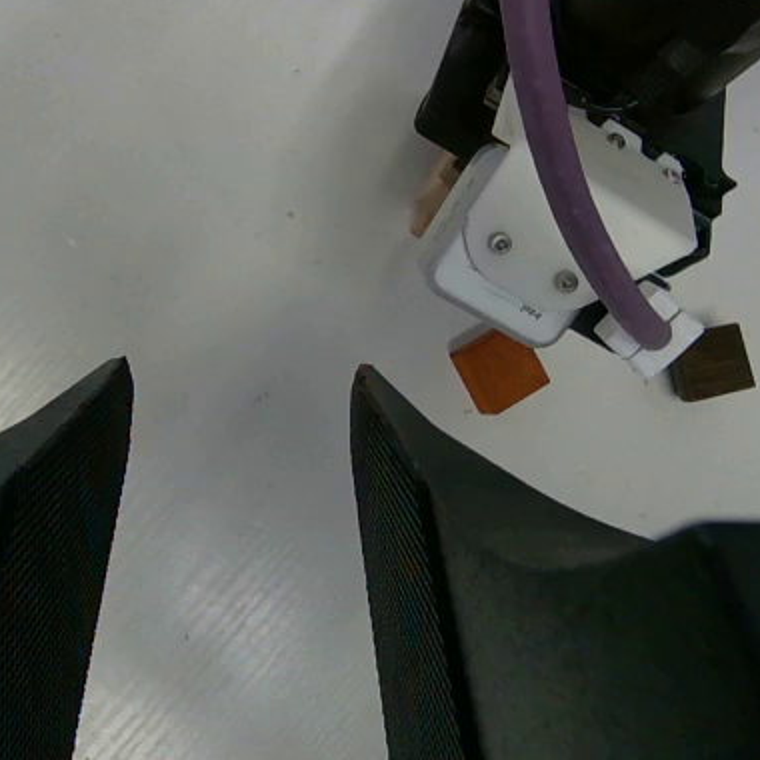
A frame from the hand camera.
> Along the line the hand is pointing, how far ahead of the fingertips does the dark brown block seen at column 713, row 371 lie?
4.3 inches
> Is the gripper to the left of the small reddish-brown block seen at column 499, row 369 in the image? Return a boolean.
true
> How far should you strafe to line up with the dark brown block seen at column 713, row 371?
right 7.9 inches
> What's the remaining forward stroke to the small reddish-brown block seen at column 499, row 369?
3.9 inches
